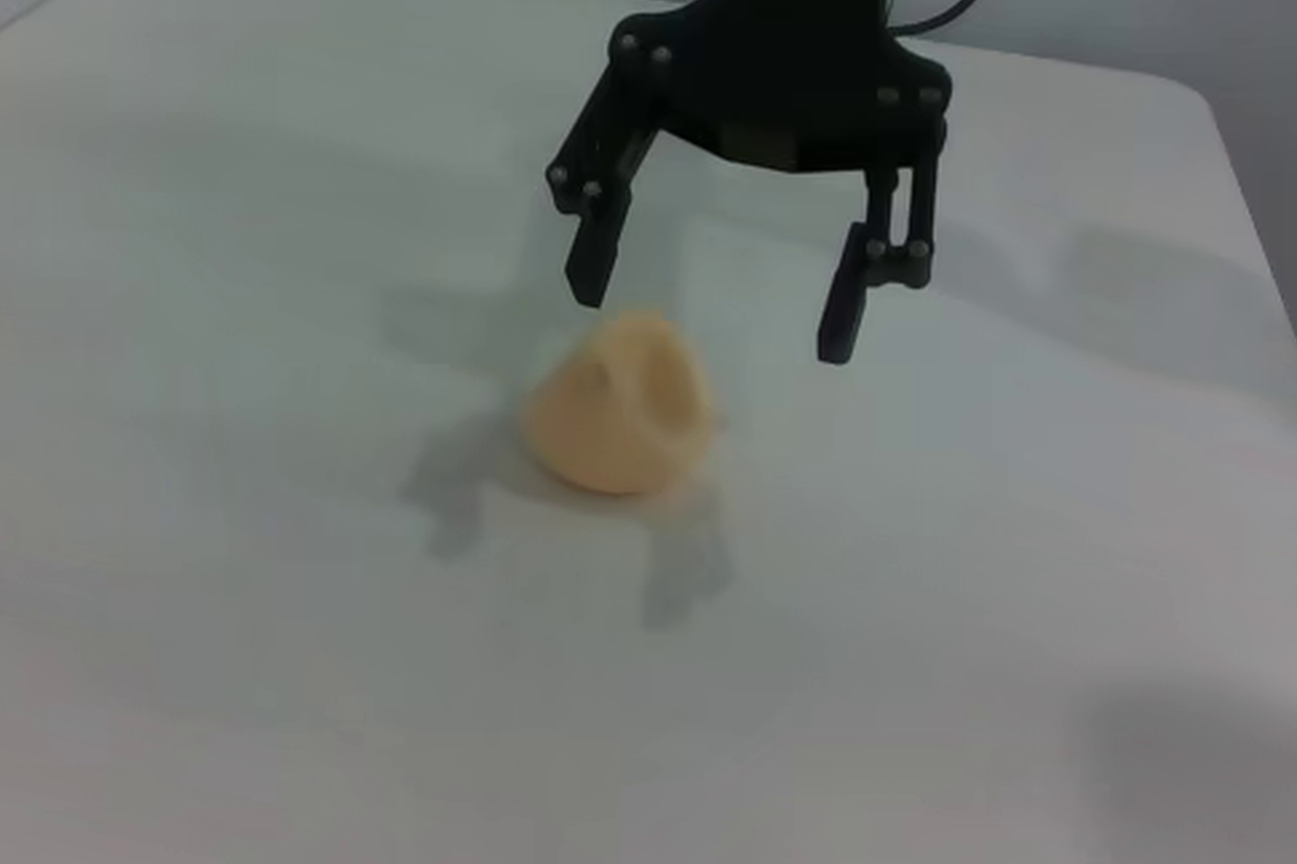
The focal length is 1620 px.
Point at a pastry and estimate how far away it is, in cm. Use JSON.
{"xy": [619, 405], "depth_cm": 49.8}
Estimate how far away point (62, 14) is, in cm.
80.8
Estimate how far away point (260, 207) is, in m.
0.655
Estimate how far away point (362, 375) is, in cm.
55.6
